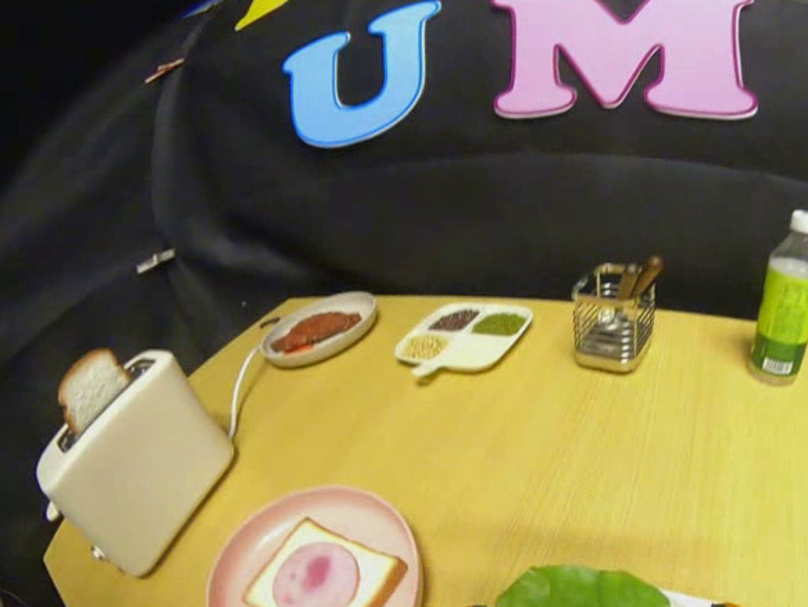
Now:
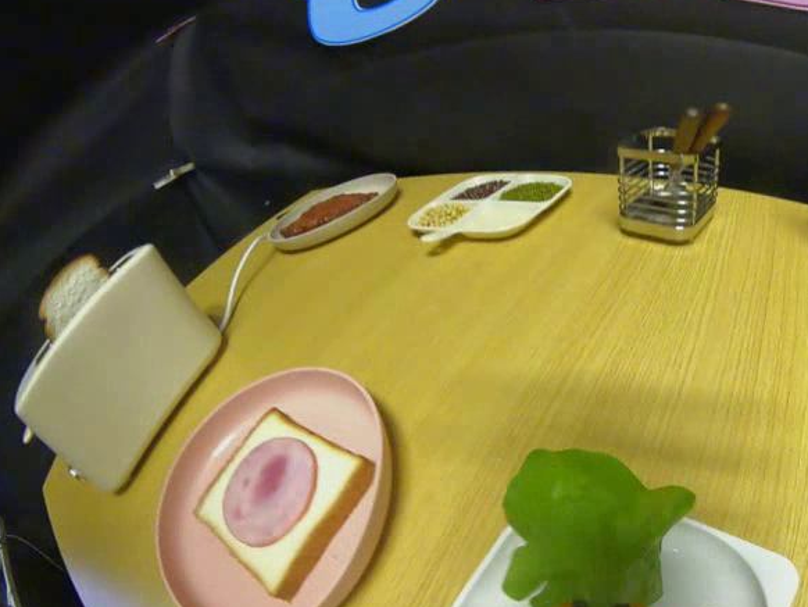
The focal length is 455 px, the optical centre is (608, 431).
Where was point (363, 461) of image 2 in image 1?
[397, 561]
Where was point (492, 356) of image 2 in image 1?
[485, 476]
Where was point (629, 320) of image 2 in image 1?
[588, 443]
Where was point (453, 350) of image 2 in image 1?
[452, 472]
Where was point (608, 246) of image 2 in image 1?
[568, 378]
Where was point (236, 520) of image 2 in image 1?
[287, 604]
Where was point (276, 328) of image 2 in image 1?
[288, 443]
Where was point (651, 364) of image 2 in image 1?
[608, 478]
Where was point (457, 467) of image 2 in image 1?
[470, 564]
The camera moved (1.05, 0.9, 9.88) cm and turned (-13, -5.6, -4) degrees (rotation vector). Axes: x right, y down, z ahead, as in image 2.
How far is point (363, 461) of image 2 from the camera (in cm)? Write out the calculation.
In image 1: (397, 561)
Lens distortion: too large to triangulate
Depth ≈ 24.3 cm
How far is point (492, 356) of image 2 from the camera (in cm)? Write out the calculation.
In image 1: (485, 476)
Lens distortion: too large to triangulate
Depth ≈ 31.4 cm
